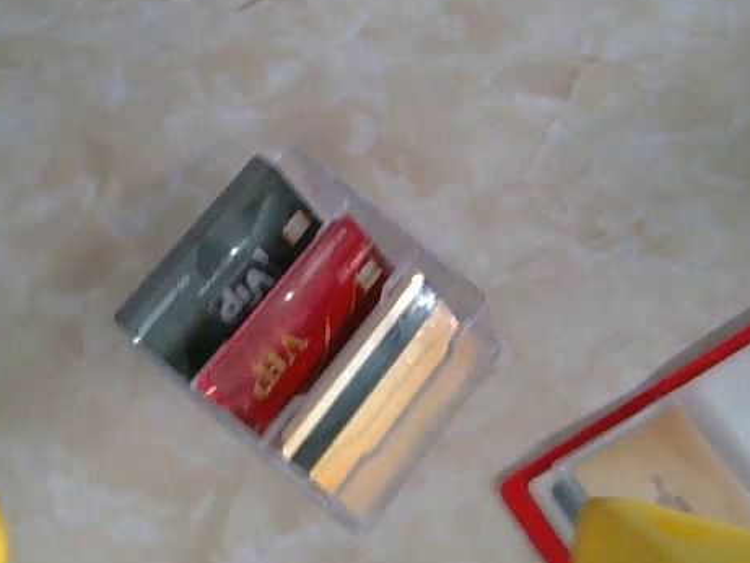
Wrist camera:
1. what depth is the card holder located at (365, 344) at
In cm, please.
24 cm
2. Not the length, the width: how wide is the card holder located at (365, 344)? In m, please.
0.13 m
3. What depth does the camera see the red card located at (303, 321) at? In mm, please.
252 mm
